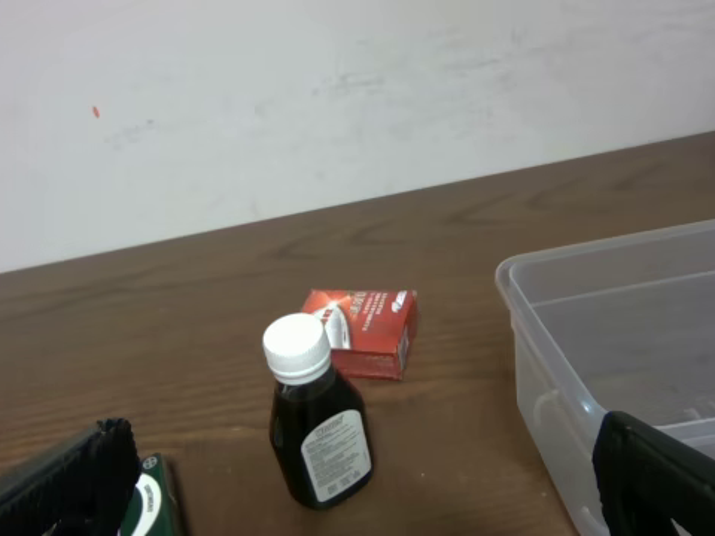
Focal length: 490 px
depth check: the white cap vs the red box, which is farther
red box

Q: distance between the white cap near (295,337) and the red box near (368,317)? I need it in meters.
0.13

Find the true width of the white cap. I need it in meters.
0.03

